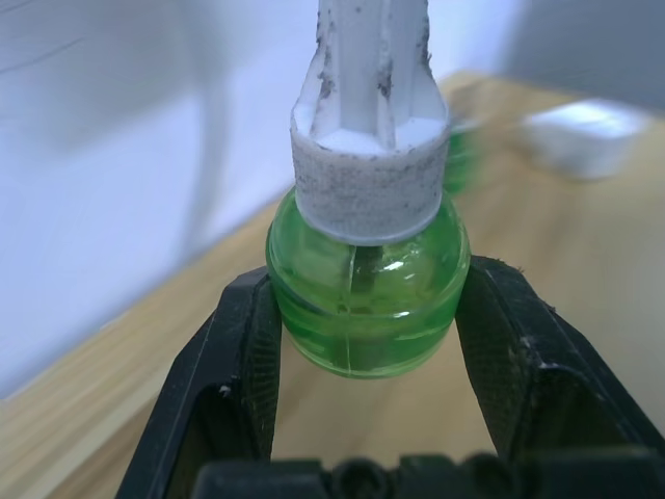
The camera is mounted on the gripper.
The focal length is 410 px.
Q1. camera to pixel [206, 267] longer than camera to pixel [28, 443]?
A1. Yes.

Q2. I'd like the distance from the camera to pixel [435, 313]. Report lengths in cm.
A2. About 7.8 cm.

Q3. Camera distance of pixel [120, 428], in cm?
A3. About 19.0 cm.

Q4. In this picture, how far from the camera is pixel [578, 337], in cm?
A4. About 6.6 cm.

Q5. What is the range offset of pixel [89, 474] behind pixel [501, 438], in cm?
A5. About 10.6 cm.

Q6. How far is pixel [578, 337] located from pixel [435, 313], in cm?
A6. About 2.4 cm.

